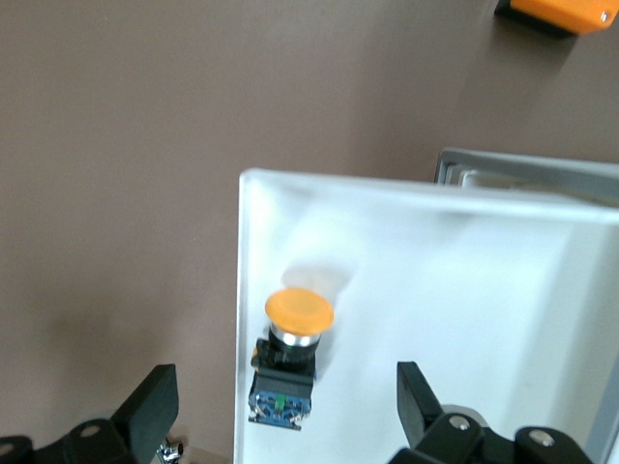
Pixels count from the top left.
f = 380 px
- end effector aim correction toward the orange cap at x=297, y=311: 3 millimeters to the right; 10 millimeters up.
